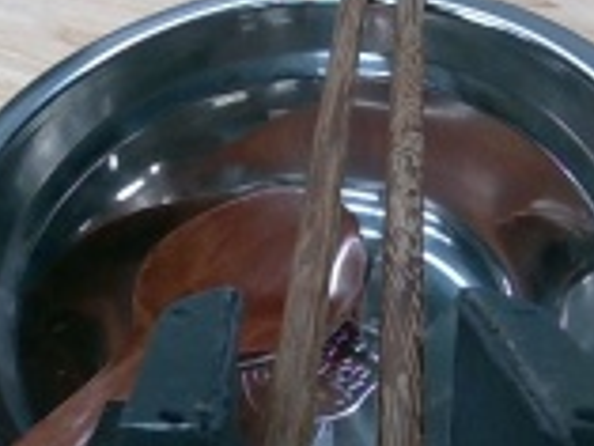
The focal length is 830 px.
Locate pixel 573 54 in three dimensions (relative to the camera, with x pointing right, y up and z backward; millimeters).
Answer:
(52, 31, -160)

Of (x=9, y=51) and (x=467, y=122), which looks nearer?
(x=467, y=122)

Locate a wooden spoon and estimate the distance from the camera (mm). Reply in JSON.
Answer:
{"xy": [236, 255], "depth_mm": 174}

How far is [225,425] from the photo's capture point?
78 millimetres

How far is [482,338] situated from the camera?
0.09 m

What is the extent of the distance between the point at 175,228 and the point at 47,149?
0.03 metres

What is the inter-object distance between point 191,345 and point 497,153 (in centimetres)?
10.3

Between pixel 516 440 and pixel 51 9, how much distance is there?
241mm

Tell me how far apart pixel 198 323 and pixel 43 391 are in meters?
0.06

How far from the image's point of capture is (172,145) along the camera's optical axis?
0.18 m

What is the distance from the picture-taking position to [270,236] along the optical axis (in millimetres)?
177

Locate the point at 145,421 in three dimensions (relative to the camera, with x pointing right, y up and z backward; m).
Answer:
(-0.014, -0.018, -0.074)

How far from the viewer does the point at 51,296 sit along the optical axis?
0.526 feet

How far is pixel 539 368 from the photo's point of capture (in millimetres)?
81

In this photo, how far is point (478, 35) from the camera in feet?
0.56

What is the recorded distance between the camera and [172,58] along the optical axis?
180mm
